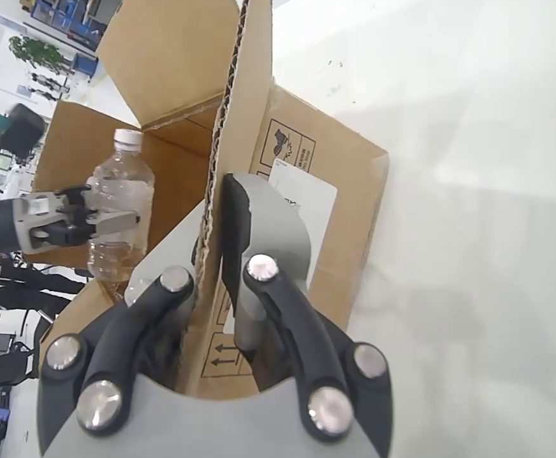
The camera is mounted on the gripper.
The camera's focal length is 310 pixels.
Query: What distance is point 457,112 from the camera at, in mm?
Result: ~281 mm
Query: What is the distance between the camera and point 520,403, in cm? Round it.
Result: ~22 cm
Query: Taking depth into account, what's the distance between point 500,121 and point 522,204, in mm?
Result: ~70 mm
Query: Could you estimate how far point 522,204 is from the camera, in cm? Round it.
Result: ~24 cm
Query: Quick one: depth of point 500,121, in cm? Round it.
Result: ~26 cm
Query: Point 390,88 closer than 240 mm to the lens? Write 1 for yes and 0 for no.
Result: 0
